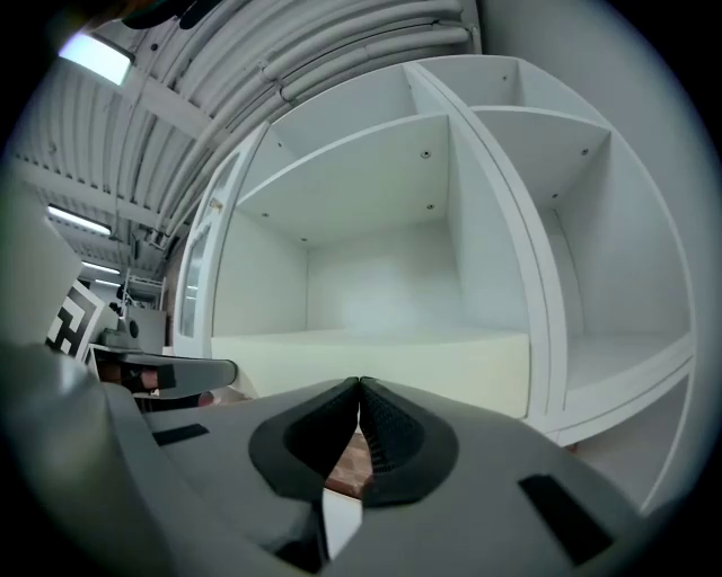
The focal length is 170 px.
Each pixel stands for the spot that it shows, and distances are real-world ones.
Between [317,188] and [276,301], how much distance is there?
25.6 centimetres

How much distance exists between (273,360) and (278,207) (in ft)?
0.950

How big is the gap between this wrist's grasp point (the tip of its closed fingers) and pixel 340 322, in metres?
0.315

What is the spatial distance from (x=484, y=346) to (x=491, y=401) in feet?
0.160

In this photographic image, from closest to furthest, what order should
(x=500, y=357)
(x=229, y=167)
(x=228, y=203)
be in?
(x=500, y=357), (x=228, y=203), (x=229, y=167)

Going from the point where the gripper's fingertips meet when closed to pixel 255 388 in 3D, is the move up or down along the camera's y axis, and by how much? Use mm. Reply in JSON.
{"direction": "down", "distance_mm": 60}

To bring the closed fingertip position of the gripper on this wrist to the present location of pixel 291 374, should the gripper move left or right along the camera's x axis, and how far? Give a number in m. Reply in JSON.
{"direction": "left", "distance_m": 0.060}

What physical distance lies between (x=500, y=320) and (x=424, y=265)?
0.785 feet

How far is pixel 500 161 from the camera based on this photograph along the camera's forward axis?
10.9cm

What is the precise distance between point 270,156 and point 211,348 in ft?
1.572

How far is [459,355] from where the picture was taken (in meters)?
0.110

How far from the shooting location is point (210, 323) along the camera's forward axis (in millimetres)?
222

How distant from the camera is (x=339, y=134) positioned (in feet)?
1.357

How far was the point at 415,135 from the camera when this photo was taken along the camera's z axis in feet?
0.579

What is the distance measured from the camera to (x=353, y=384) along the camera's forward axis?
0.311 feet

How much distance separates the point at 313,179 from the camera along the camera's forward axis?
0.247m

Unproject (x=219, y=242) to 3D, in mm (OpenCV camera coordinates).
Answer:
(-258, -84, 251)

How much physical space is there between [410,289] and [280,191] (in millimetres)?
322

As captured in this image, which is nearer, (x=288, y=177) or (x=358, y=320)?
(x=288, y=177)

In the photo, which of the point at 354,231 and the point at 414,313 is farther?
the point at 354,231

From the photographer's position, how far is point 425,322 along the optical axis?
0.340 metres

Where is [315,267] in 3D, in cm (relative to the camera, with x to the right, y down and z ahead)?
(-13.4, -6.1, 47.9)

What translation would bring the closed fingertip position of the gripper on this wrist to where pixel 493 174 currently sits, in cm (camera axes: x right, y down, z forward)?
(12.3, -15.5, 0.5)

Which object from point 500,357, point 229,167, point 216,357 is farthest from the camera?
point 229,167

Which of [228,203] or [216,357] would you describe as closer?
[216,357]

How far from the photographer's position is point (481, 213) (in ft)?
0.493

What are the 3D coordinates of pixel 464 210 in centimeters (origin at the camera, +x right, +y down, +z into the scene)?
(14.5, -11.2, 20.8)
